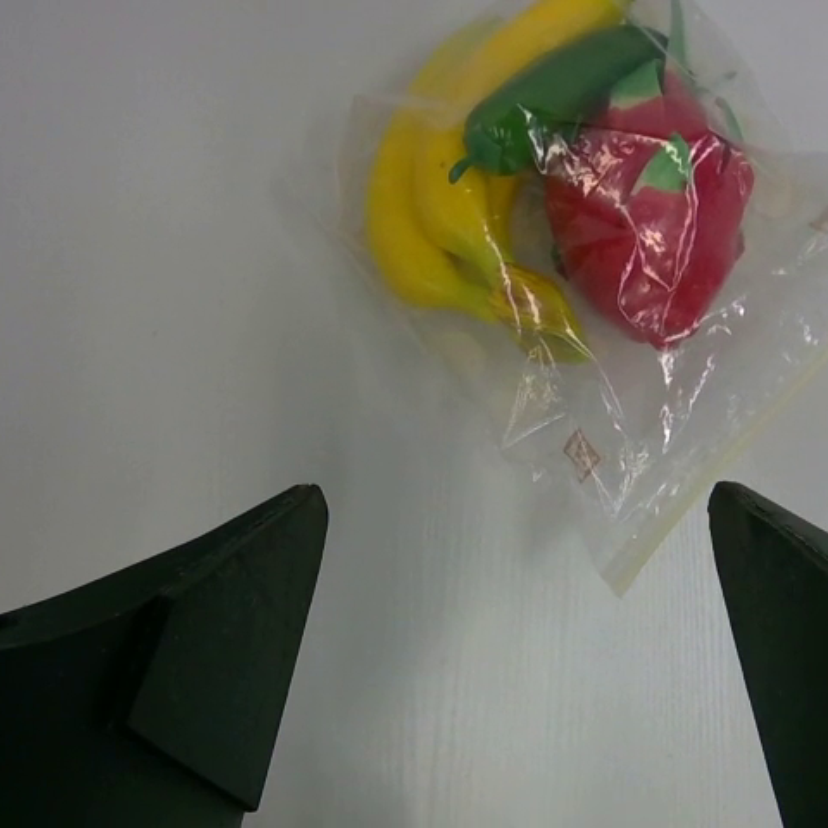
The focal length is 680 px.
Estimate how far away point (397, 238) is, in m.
0.31
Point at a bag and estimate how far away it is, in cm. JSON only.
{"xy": [589, 219], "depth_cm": 29.0}
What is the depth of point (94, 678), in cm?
7.0
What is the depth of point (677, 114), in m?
0.29
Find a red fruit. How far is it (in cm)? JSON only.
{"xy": [649, 190], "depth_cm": 28.1}
